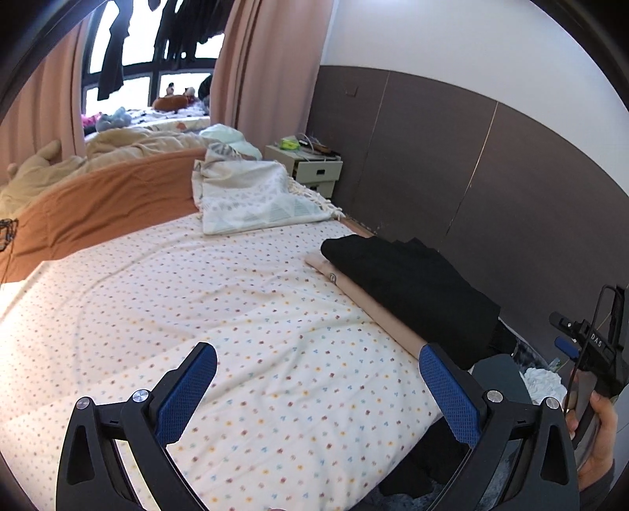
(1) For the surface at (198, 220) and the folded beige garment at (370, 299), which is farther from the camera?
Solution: the surface at (198, 220)
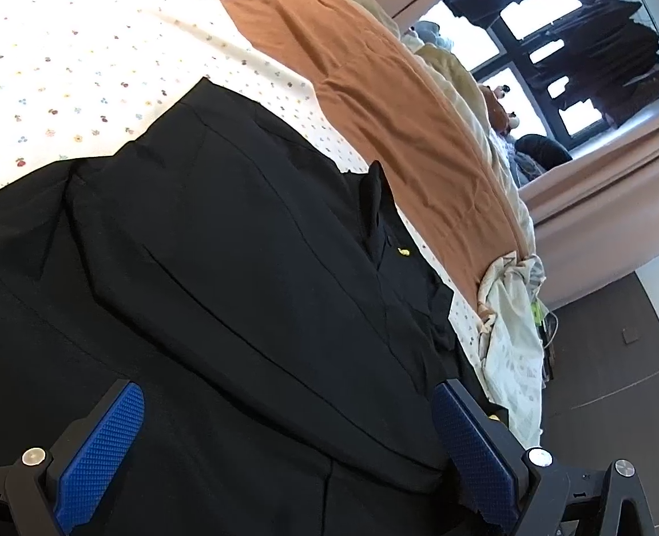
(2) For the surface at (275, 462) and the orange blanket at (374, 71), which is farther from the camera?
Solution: the orange blanket at (374, 71)
